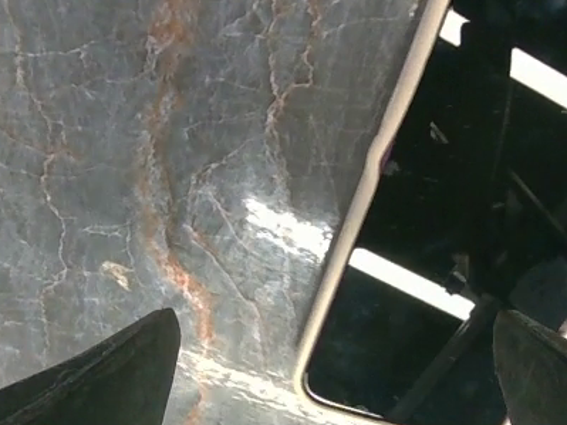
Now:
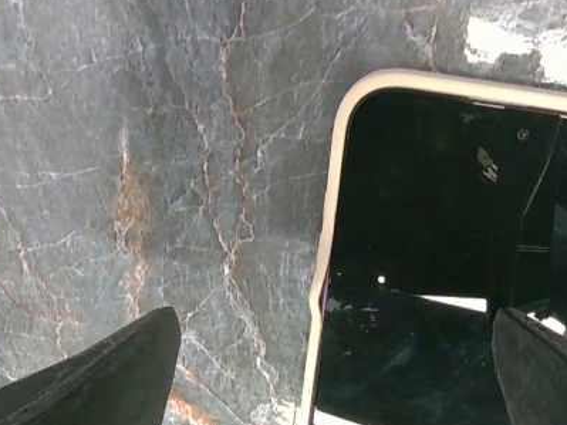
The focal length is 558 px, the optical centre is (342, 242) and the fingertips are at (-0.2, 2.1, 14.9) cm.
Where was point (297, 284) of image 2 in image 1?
[346, 146]
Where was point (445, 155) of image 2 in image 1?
[557, 14]
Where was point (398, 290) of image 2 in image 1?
[468, 161]
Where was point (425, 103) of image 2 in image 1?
out of view
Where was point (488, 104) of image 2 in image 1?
out of view
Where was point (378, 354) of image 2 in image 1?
[425, 235]
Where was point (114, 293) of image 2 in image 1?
[128, 127]
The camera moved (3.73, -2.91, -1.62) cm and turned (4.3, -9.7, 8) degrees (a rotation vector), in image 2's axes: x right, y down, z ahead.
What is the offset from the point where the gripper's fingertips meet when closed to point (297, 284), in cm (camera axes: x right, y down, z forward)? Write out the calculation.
In image 1: (346, 146)
Lens distortion: small
With the camera's turn undone = (346, 146) rotated by (-4.3, 9.7, -8) degrees = (430, 181)
Parallax in x = 430 - 297 = 133 px
Pixels from centre = 430 - 342 = 88 px
Depth = (focal length · move right - pixels from centre · move ahead) / parallax = (558 · 3.73 - 88 · (-1.62)) / 133 = (2081.34 - (-142.56)) / 133 = 2223.9 / 133 = 16.7 cm
Right of the camera = (x - centre x) · depth / focal length = (297 - 342) · 16.7 / 558 = -1.3 cm
Down from the camera = (y - centre y) · depth / focal length = (284 - 242) · 16.7 / 558 = 1.3 cm
Offset = (right, down, depth) - fingertips = (-1.3, 1.3, 16.7) - (-0.2, 2.1, 14.9) = (-1.1, -0.8, 1.8) cm
Between the fingers? no
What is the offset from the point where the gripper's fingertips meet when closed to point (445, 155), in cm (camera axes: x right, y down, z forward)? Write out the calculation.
In image 1: (557, 14)
Lens distortion: small
With the camera's turn undone = (557, 14) rotated by (-4.3, 9.7, -8) degrees = (631, 10)
Parallax in x = 631 - 445 = 186 px
Pixels from centre = 631 - 342 = 289 px
Depth = (focal length · move right - pixels from centre · move ahead) / parallax = (558 · 3.73 - 289 · (-1.62)) / 186 = (2081.34 - (-468.18)) / 186 = 2549.52 / 186 = 13.7 cm
Right of the camera = (x - centre x) · depth / focal length = (445 - 342) · 13.7 / 558 = 2.5 cm
Down from the camera = (y - centre y) · depth / focal length = (155 - 242) · 13.7 / 558 = -2.1 cm
Offset = (right, down, depth) - fingertips = (2.5, -2.1, 13.7) - (-0.2, 2.1, 14.9) = (2.7, -4.2, -1.2) cm
Between the fingers? no
